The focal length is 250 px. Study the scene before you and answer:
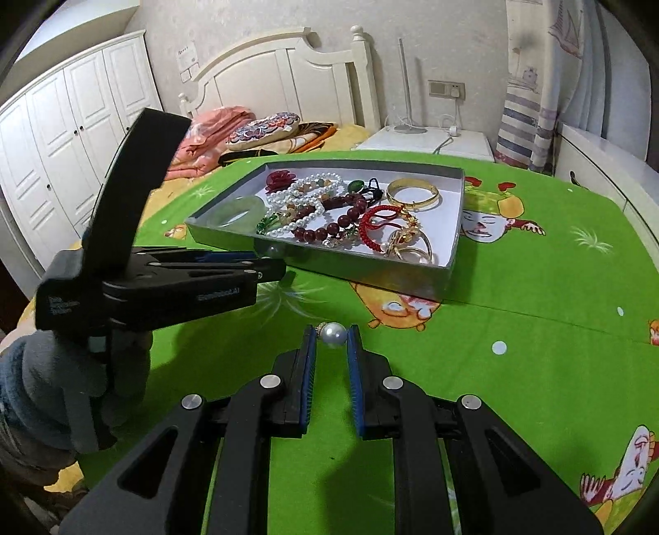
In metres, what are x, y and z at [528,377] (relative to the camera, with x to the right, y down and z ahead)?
(0.118, 0.063, 0.108)

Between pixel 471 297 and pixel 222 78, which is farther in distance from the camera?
pixel 222 78

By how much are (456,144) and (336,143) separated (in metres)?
0.507

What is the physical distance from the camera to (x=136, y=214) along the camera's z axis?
0.279ft

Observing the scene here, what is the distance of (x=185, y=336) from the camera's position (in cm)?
18.2

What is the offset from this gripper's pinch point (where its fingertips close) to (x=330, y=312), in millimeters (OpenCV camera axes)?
(-2, -8, 48)

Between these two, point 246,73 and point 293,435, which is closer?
point 293,435

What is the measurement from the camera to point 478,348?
132 mm

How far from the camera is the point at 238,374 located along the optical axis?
15.1 cm

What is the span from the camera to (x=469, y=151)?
73.3 centimetres

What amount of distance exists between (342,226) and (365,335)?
0.102 metres

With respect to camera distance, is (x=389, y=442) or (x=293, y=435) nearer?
(x=293, y=435)

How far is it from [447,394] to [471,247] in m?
0.130

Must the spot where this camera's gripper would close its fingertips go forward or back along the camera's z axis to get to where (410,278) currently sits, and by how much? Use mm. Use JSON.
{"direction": "forward", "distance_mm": 31}

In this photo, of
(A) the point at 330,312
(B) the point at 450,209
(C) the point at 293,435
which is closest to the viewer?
(C) the point at 293,435

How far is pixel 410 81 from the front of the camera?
0.907 meters

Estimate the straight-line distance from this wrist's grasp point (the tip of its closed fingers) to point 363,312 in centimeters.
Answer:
4.8

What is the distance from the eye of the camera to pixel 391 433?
61mm

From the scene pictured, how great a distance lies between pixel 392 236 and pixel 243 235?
0.131m

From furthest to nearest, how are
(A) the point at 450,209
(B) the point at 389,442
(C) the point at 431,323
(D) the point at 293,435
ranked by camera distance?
(A) the point at 450,209 > (C) the point at 431,323 > (B) the point at 389,442 > (D) the point at 293,435

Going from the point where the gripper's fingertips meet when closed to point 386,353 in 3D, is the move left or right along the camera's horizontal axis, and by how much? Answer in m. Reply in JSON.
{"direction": "right", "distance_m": 0.032}

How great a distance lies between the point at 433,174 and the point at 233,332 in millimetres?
259

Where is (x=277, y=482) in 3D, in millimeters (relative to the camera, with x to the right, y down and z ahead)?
(-28, 112, 98)

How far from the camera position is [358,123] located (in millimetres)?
1163

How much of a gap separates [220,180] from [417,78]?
1043 millimetres

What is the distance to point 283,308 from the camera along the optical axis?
0.186 m

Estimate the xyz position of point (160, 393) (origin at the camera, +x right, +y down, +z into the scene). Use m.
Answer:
(-0.130, 0.092, 0.144)
